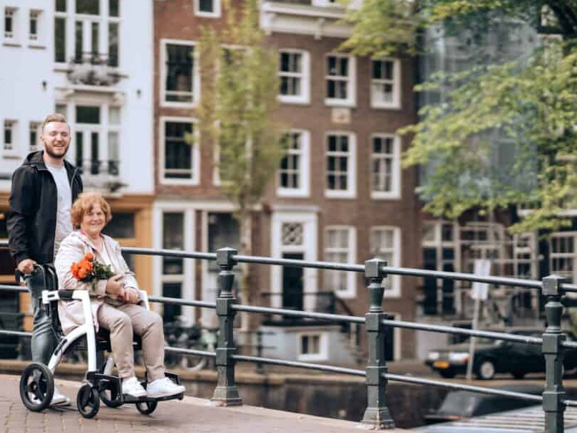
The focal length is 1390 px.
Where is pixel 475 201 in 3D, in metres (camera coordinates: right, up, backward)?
(4.73, 0.39, -35.28)

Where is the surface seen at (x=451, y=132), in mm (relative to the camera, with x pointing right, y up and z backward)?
(4063, 2076, -34683)

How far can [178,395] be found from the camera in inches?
335

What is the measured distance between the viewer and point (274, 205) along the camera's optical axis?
134ft

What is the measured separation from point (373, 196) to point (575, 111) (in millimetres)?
11246

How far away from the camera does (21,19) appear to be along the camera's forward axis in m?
37.2

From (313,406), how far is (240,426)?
2226cm

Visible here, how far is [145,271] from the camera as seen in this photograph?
38.5m

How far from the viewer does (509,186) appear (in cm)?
3563

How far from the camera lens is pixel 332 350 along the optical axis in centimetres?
4034

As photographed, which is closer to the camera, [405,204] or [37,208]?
[37,208]

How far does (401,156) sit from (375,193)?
4.52 feet

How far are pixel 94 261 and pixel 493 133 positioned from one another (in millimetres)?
34659

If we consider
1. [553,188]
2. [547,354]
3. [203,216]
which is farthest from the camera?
[203,216]

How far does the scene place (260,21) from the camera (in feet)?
133

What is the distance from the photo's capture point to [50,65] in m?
37.5

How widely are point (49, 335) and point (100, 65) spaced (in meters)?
29.8

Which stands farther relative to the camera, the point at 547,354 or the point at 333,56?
the point at 333,56

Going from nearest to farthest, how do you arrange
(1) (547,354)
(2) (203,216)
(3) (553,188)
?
(1) (547,354) < (3) (553,188) < (2) (203,216)

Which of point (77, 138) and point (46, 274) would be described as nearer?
point (46, 274)

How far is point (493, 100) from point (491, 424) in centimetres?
1804

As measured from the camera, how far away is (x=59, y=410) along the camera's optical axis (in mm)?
8861

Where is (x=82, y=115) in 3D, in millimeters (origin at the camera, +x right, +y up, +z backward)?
(-5656, 2760, -38110)
